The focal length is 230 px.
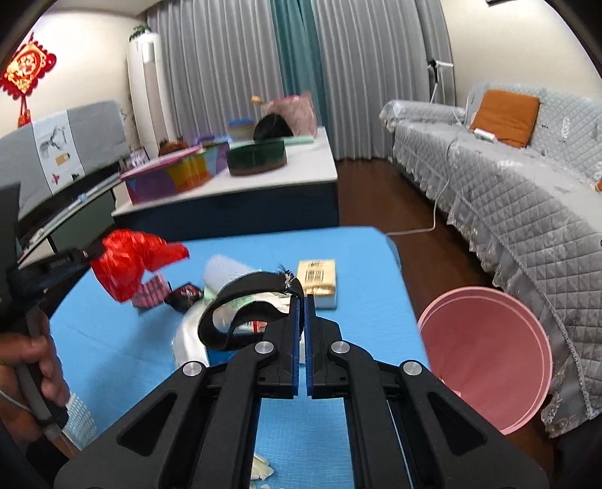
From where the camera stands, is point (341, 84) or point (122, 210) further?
point (341, 84)

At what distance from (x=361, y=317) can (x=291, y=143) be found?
0.70 m

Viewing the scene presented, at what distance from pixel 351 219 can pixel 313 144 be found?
1.628ft

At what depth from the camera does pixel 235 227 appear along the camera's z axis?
1.497 ft

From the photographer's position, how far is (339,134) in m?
1.99

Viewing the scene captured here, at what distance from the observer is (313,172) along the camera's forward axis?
440 mm

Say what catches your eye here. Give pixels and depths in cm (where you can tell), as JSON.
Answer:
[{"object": "pink bin", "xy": [485, 357]}, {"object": "small dark packet", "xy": [184, 295], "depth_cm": 29.4}, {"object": "yellow tissue pack", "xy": [318, 282], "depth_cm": 28.7}, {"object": "black strap", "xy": [241, 297], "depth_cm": 12.5}, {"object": "clear wrapper", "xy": [192, 327]}, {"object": "sofa", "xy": [508, 196]}]

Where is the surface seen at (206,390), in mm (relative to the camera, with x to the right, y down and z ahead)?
(-31, 47, 61)

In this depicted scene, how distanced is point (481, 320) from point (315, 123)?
916 mm

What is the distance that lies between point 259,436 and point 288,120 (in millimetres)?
952

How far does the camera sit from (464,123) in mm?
1260

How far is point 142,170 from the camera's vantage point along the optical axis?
42.1cm

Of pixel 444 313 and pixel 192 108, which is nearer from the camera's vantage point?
pixel 444 313

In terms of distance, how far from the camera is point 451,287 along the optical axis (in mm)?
658

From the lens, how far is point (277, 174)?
18.05 inches

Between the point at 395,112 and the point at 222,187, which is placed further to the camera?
the point at 395,112

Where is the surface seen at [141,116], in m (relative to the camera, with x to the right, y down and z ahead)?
(-1.434, -1.179, 1.459)

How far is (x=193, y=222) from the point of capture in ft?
1.50
